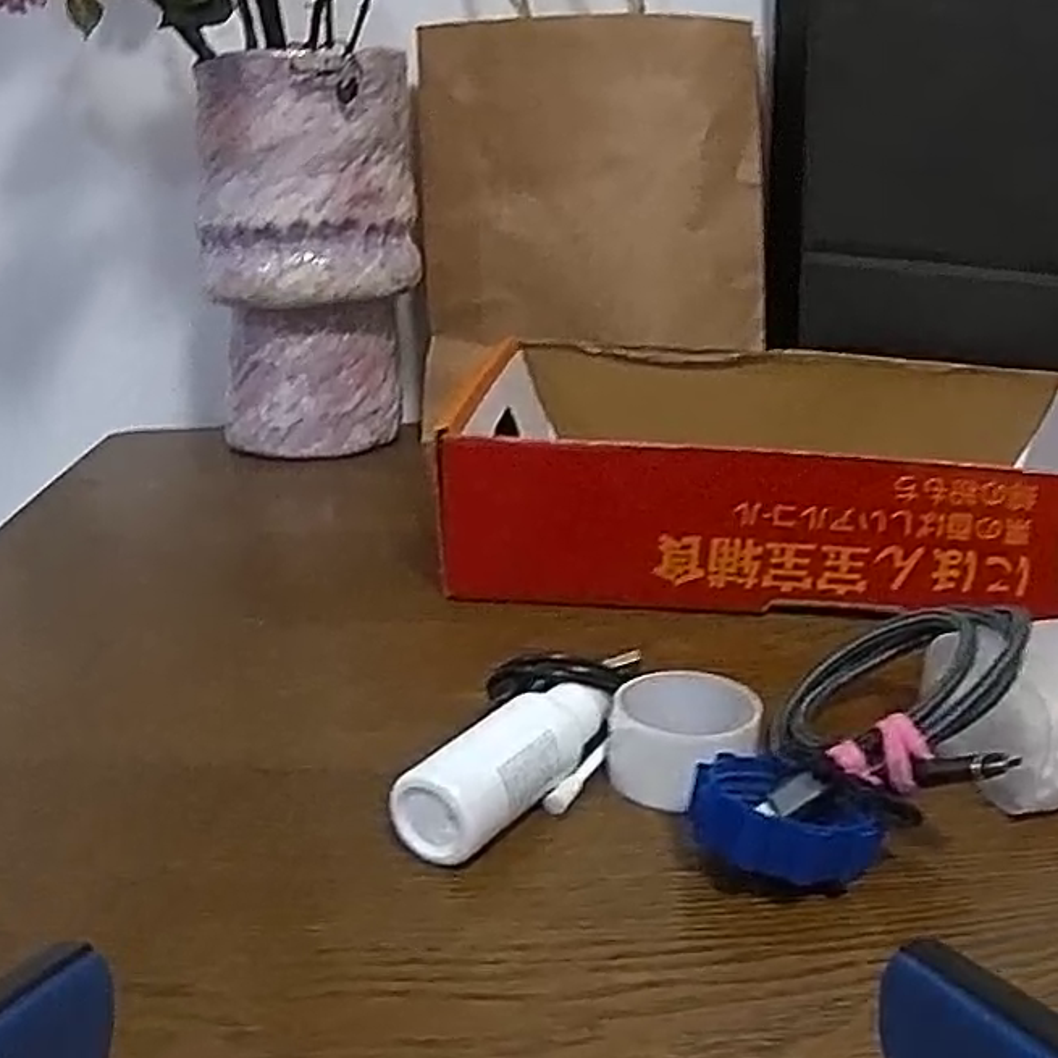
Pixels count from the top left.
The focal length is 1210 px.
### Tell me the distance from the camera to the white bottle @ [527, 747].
approximately 342 mm

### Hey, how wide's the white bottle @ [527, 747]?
approximately 27 mm

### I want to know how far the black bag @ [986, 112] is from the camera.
approximately 609 mm

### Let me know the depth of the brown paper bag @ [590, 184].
approximately 685 mm

